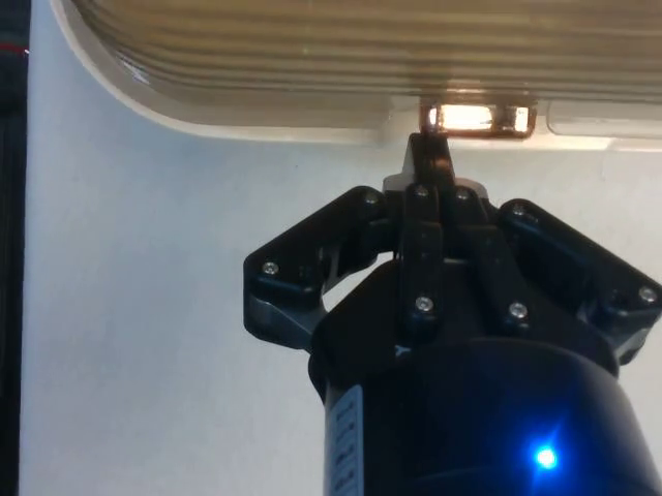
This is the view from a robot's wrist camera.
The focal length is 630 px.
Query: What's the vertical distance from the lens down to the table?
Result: The camera is at 43.4 cm.
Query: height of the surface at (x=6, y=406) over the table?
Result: Its height is 0.0 cm.
